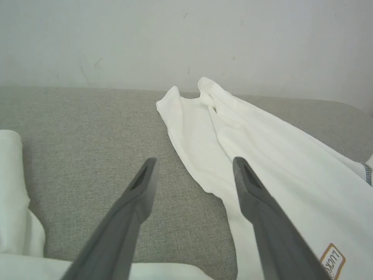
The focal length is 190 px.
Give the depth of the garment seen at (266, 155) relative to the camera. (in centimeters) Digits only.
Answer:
26.6
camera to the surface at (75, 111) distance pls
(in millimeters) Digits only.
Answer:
292
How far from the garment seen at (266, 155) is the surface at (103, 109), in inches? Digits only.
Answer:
10.0
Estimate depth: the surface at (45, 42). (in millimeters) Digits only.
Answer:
422
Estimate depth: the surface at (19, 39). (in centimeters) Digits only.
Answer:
40.8
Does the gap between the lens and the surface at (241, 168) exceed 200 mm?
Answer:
no
